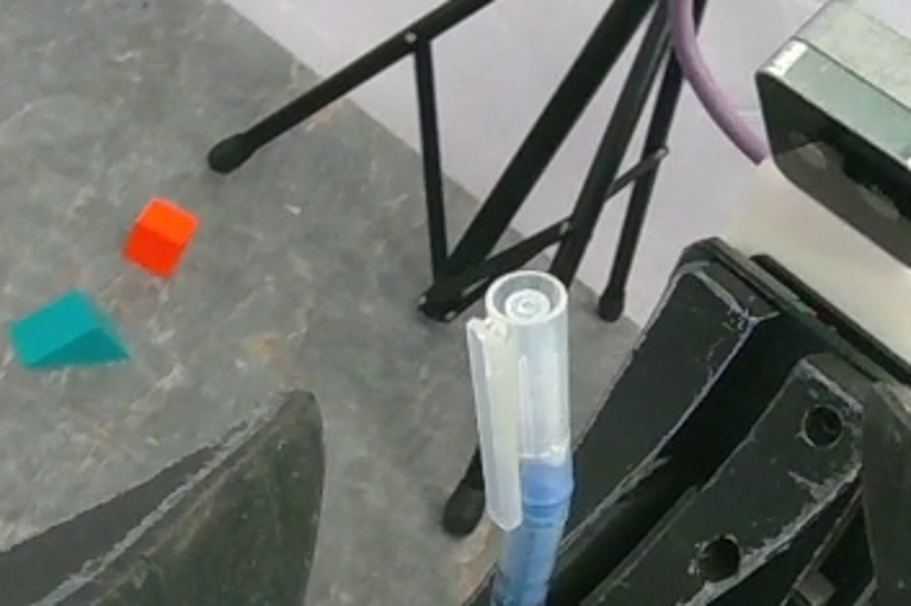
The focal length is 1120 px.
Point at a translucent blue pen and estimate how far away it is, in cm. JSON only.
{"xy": [520, 336], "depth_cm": 15.2}
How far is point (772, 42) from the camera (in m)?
0.731
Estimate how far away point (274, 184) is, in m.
0.682
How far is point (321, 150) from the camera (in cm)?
73.6
